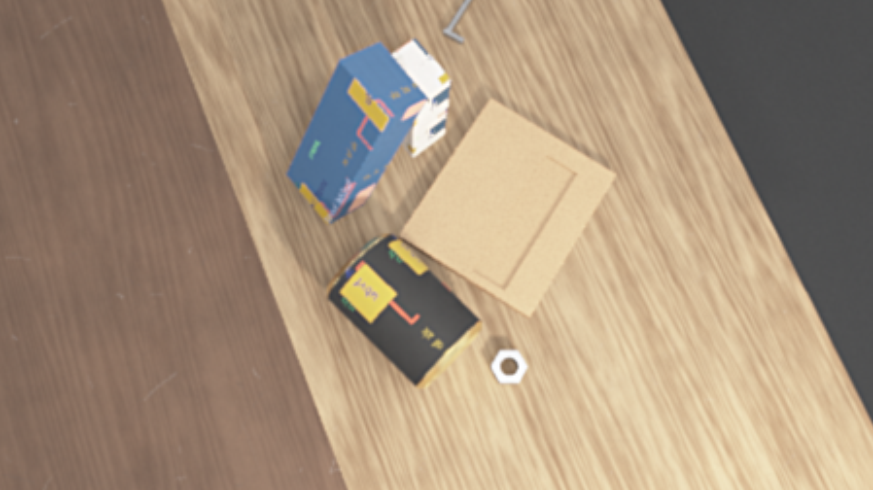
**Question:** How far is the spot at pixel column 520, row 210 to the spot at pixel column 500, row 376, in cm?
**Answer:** 14cm

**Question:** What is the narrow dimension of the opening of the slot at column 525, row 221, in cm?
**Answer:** 3cm

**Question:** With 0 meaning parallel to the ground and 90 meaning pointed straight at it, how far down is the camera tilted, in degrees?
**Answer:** 77°

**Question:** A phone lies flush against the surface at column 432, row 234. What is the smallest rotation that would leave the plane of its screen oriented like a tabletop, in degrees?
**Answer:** 0°

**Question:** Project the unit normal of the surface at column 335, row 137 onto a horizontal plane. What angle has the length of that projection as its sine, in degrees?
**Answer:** 64°

